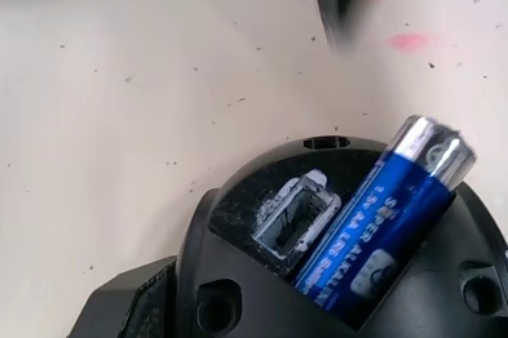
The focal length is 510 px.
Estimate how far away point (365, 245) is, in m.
0.079
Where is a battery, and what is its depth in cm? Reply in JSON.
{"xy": [383, 227], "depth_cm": 7.9}
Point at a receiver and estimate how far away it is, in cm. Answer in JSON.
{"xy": [296, 217], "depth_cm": 8.3}
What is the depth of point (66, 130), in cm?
11.6
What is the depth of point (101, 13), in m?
0.128
